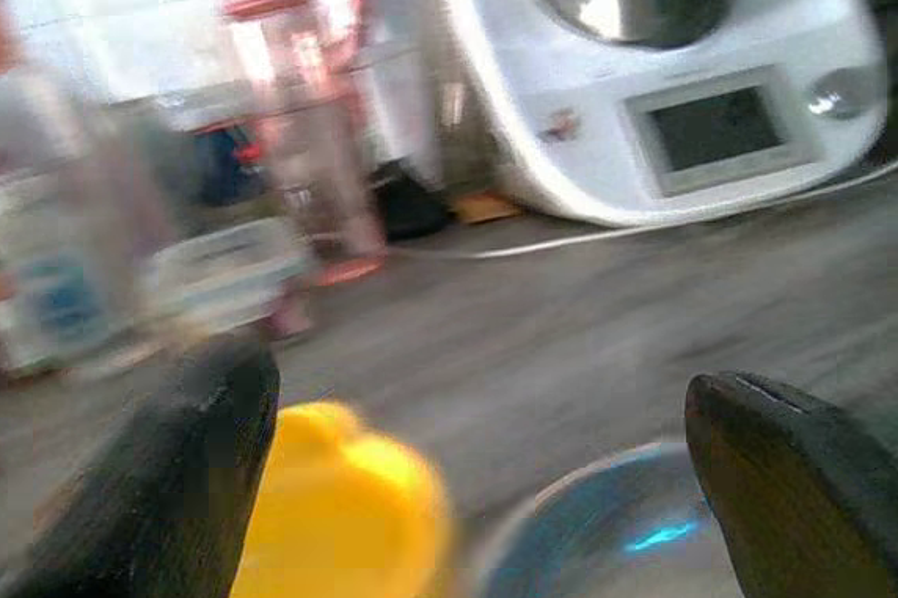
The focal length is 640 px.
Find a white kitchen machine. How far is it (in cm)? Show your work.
Pixel: (657, 94)
Edges: (481, 95), (884, 95)
Apparent size = 884 - 481 = 403 px
Real size ~ 29.2 cm
Depth = focal length * real size / apparent size = 640 * 29.2 / 403 = 46.4 cm
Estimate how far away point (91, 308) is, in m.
0.458
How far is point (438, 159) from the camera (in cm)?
63.0
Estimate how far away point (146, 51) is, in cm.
59.3
